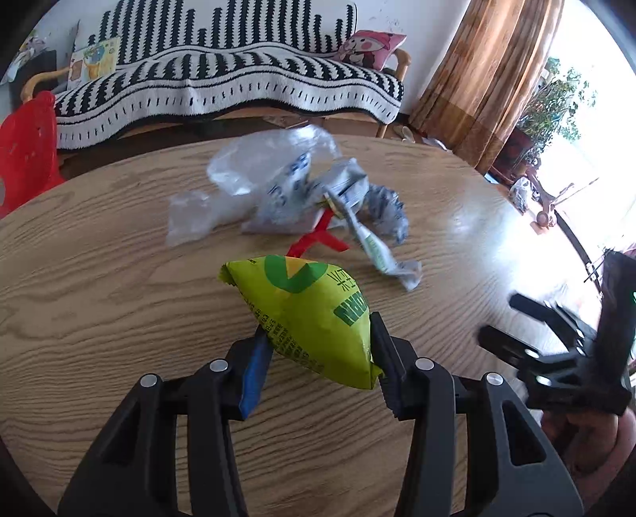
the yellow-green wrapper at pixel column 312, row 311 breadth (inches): 2
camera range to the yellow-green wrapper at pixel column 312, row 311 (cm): 10
